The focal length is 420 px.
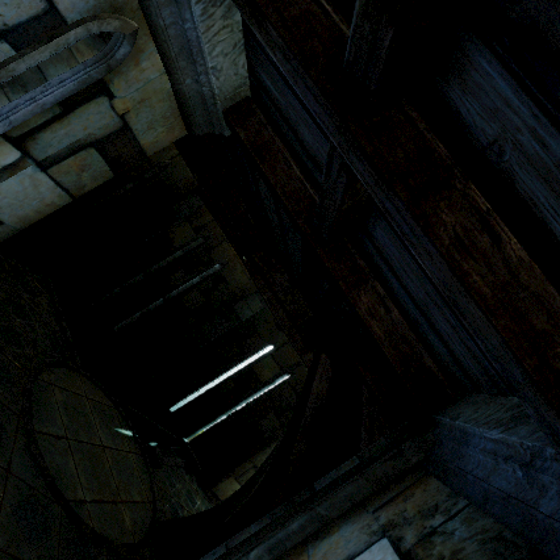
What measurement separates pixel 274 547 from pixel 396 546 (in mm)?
998

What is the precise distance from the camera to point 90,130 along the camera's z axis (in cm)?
315

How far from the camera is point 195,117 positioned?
364 cm

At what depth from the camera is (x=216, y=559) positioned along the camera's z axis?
2778 millimetres

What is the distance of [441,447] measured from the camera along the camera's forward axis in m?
2.62

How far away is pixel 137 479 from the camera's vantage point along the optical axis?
7.73 m

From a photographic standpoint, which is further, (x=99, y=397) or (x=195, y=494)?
(x=195, y=494)

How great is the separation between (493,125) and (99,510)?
696 cm

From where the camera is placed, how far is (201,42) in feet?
9.28

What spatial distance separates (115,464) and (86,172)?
575cm

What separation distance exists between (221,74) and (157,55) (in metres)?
0.48

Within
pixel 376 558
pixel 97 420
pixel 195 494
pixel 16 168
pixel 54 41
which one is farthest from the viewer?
pixel 195 494

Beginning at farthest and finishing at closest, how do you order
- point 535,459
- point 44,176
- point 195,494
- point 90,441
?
point 195,494
point 90,441
point 44,176
point 535,459

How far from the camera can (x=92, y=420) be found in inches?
294

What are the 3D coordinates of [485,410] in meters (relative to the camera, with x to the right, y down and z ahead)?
(1.15, 0.74, 2.36)

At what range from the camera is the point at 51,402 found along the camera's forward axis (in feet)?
21.5

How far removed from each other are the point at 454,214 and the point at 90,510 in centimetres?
651

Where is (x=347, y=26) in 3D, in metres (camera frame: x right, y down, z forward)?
(0.27, -1.02, 1.74)

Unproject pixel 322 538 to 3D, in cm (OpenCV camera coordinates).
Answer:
(26, 158, 252)

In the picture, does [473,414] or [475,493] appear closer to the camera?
[475,493]

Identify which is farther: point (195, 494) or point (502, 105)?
point (195, 494)

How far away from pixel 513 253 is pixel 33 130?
2.99m

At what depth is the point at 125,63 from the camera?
283 centimetres
